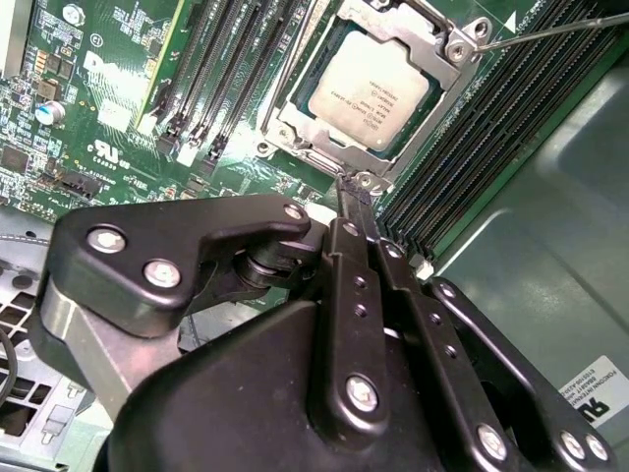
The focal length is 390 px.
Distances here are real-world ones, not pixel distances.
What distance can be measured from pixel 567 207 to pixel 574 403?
0.266ft

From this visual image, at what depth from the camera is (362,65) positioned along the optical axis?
0.164m

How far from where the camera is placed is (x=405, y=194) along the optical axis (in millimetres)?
203

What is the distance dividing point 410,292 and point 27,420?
0.202 metres

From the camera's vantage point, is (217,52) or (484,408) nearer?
(484,408)

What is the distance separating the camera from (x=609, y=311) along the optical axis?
134 millimetres

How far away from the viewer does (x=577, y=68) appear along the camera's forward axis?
0.173 m

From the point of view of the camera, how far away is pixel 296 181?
0.655 feet

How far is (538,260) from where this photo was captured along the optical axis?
169 mm

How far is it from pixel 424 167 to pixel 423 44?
58mm

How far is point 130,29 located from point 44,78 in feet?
0.150

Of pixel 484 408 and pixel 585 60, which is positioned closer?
pixel 484 408

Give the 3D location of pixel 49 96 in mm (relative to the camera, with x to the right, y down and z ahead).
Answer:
(-117, -60, 170)

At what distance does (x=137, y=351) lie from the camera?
0.068 meters

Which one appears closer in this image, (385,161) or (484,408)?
(484,408)

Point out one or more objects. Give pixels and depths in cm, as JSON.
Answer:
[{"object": "cover", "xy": [294, 127], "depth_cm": 17.9}, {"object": "seated chip", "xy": [371, 92], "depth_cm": 17.0}, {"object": "board", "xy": [99, 107], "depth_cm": 17.7}]

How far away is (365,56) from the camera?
16.2 cm

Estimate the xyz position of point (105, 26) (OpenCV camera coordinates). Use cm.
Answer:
(-8.6, -8.6, 16.0)
